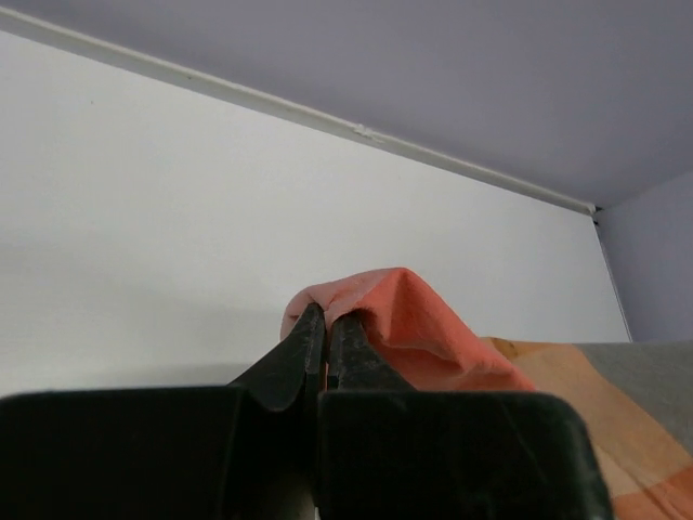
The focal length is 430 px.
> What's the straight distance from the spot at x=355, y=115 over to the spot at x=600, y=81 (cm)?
30.4
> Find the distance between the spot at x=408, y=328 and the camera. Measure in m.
0.143
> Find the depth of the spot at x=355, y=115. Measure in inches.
21.5
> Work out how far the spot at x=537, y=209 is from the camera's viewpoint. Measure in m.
0.706
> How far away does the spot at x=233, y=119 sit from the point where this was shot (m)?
0.459
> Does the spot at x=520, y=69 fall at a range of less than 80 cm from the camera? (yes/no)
yes
